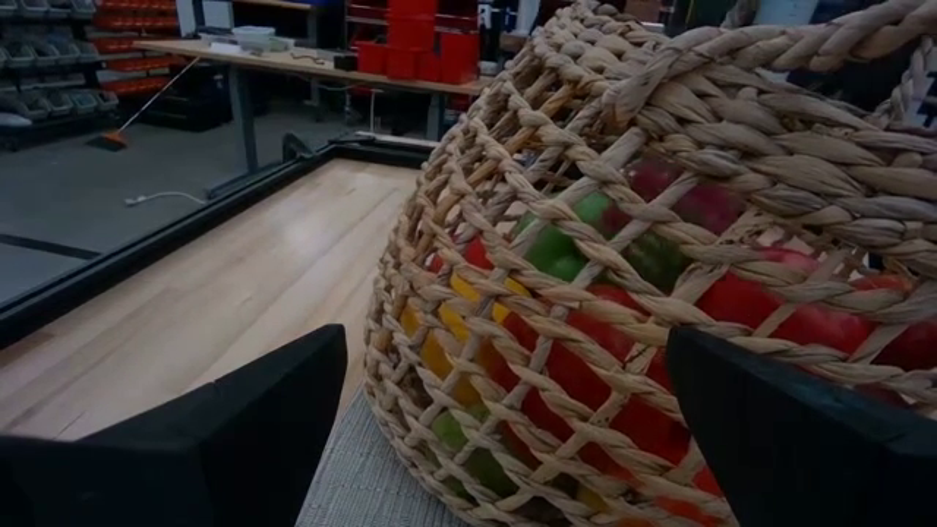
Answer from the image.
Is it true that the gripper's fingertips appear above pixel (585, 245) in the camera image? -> No.
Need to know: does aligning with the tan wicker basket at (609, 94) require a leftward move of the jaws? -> no
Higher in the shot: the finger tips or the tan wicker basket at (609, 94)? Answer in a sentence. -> In the shot, the tan wicker basket at (609, 94) appears higher than the finger tips.
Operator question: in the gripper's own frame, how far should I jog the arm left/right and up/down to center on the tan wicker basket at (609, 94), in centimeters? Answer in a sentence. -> In the gripper frame, pointing the fingers straight at the tan wicker basket at (609, 94) calls for a shift of 2.9 cm to the right and 5.6 cm up.
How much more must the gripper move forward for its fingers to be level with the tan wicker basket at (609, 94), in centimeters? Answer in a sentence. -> For the fingertips to be even with the tan wicker basket at (609, 94), the arm must advance 4.8 cm.
